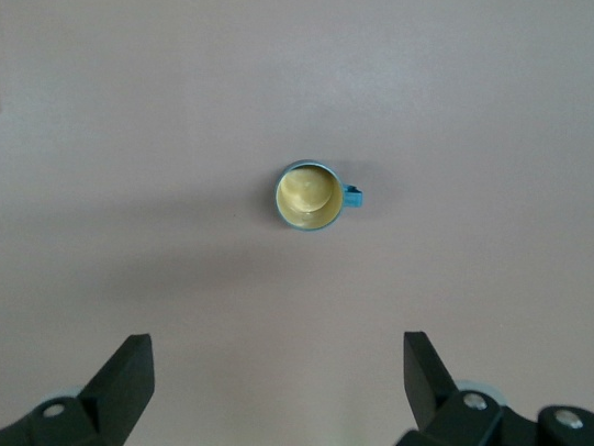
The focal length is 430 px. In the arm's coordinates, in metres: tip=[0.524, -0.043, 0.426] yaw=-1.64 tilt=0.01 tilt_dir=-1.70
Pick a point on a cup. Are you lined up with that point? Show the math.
Cup: at (312, 196)
Spot straight below the gripper: (293, 190)
Error right in the image ≈ 0.026 m
Error up in the image ≈ -0.008 m
Image right, in the arm's axes = (cos(yaw), sin(yaw)) = (cos(-1.64), sin(-1.64)) = (-0.069, -0.998)
Image up, in the arm's axes = (-sin(yaw), cos(yaw)) = (0.998, -0.069)
Move = error right * image right + error up * image up = 0.026 * (-0.069, -0.998) + (-0.008) * (0.998, -0.069) = (-0.010, -0.025) m
Target = tip + move = (0.524, -0.043) + (-0.010, -0.025) = (0.514, -0.068) m
Distance to move = sqrt((-0.010)^2 + (-0.025)^2) = 0.027 m
Lined up (within 0.02 m)? 0.027 >= 0.02, so no
